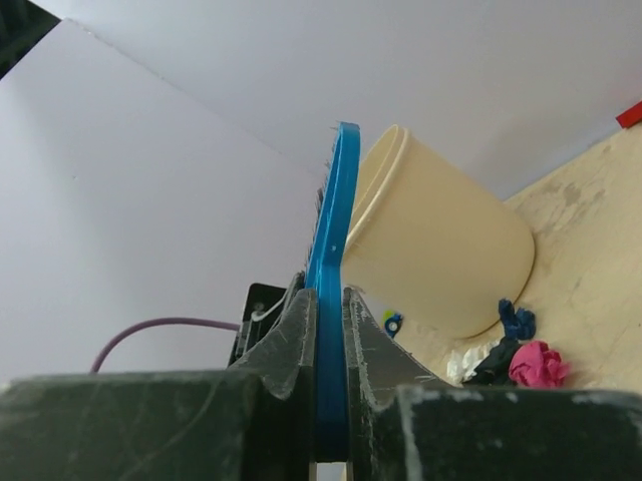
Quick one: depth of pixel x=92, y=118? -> 86.8 cm
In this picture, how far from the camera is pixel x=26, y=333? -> 71.1 cm
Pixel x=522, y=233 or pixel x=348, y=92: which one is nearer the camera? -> pixel x=522, y=233
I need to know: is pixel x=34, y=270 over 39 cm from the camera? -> yep
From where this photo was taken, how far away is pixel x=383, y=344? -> 9.8 cm
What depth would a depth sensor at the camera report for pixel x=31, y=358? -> 70.1 cm
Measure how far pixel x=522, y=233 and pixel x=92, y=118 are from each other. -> 80.9 cm
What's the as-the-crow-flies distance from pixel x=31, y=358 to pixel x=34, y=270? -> 14.7 cm
